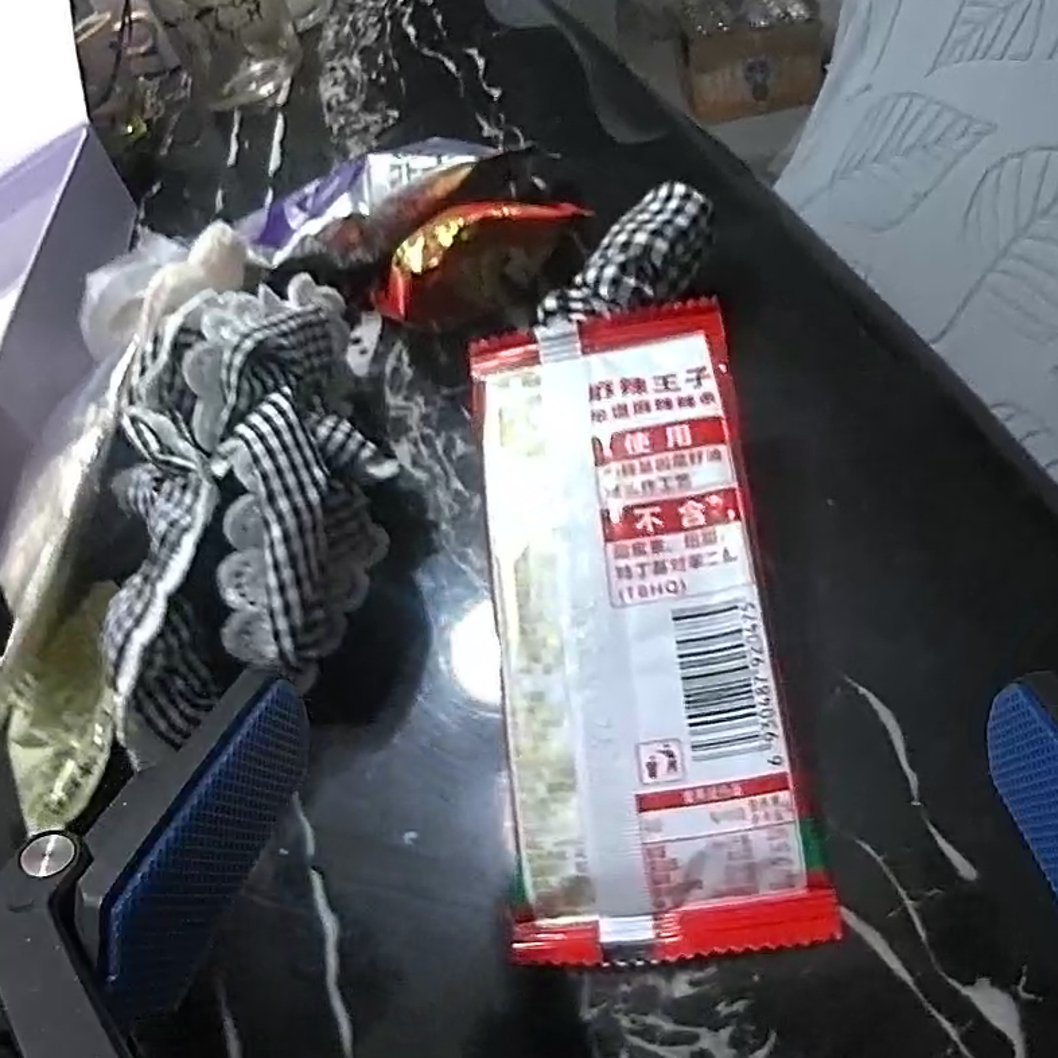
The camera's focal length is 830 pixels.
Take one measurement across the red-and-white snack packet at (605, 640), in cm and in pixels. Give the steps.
Real size: about 5.1 cm
Opposite edges: (501, 653), (763, 622)
Size in the image = sqrt((763 - 501)^2 + (653 - 622)^2) = 264 px
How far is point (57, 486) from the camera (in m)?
0.18
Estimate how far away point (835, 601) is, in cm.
17.2
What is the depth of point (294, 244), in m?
0.25
